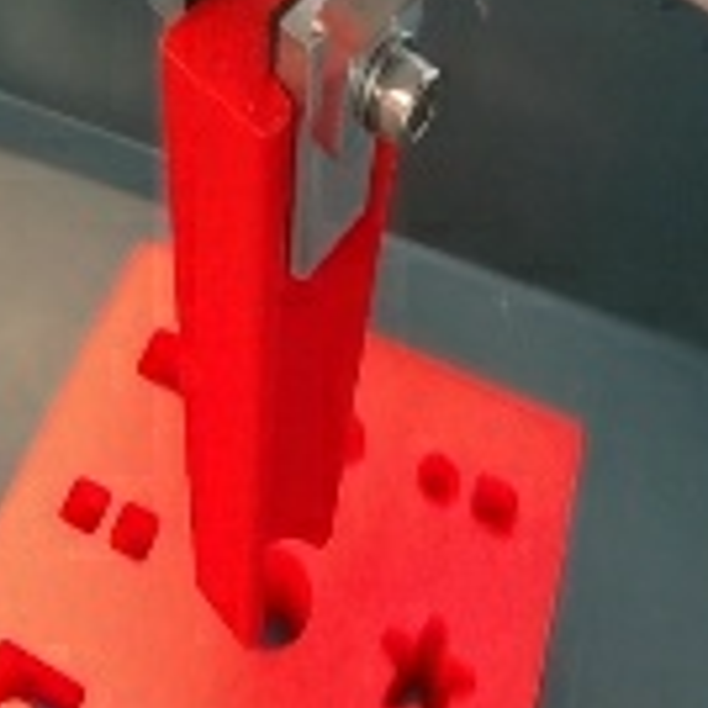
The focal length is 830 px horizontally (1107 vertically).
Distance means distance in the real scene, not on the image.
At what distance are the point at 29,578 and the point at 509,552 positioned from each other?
20.3 cm

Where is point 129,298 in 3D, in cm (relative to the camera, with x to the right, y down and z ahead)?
(-11.4, -2.1, 40.6)

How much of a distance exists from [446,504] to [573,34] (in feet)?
0.629

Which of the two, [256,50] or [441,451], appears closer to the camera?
[256,50]

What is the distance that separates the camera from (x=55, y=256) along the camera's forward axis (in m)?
0.477

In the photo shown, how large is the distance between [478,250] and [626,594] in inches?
6.54

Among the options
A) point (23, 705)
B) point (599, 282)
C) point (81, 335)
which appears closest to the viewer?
point (23, 705)

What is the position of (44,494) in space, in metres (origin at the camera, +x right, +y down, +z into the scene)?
(-0.136, 0.047, 0.349)

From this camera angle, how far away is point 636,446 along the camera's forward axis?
0.456 meters

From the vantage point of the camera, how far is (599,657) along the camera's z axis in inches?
15.68

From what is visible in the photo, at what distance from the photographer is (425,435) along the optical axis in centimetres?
38.5

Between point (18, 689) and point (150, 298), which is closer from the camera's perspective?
point (18, 689)

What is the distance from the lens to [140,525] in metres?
0.357

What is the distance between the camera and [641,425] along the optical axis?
46.3 cm

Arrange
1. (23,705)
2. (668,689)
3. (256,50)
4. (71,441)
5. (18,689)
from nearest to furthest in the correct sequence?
(256,50), (23,705), (18,689), (71,441), (668,689)

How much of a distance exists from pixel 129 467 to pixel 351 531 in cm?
10.1

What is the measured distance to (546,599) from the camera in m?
0.354

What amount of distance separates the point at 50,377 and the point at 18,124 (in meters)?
0.166

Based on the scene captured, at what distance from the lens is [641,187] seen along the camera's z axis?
0.458 meters

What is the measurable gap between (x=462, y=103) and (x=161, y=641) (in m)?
0.271

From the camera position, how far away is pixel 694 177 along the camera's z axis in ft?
1.466

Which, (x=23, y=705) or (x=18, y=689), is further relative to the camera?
(x=18, y=689)

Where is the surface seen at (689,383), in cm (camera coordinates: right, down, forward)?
(17.9, 1.2, 48.0)
